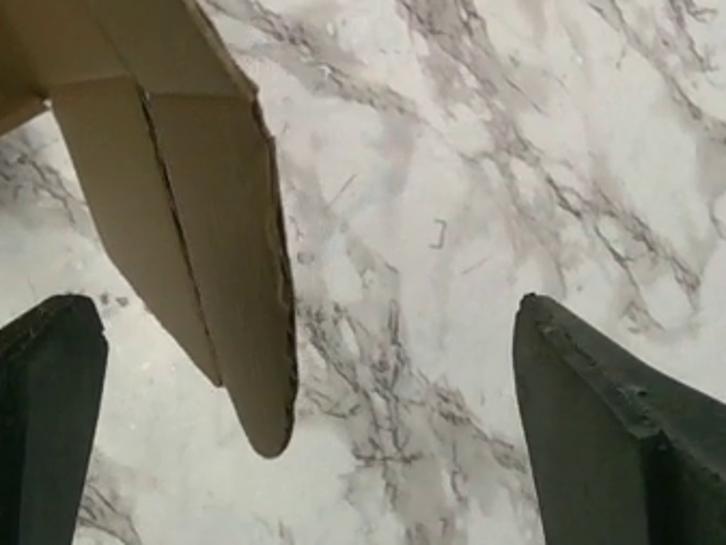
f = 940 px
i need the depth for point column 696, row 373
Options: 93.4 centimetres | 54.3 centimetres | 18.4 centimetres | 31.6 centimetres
54.3 centimetres
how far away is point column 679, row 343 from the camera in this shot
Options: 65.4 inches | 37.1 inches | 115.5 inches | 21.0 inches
21.0 inches
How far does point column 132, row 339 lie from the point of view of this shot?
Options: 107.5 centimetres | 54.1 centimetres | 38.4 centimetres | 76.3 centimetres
38.4 centimetres
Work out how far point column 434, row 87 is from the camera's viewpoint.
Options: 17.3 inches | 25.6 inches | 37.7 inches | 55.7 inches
17.3 inches
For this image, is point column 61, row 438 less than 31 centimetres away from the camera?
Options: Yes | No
Yes
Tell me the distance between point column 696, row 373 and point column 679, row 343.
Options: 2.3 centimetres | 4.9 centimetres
2.3 centimetres
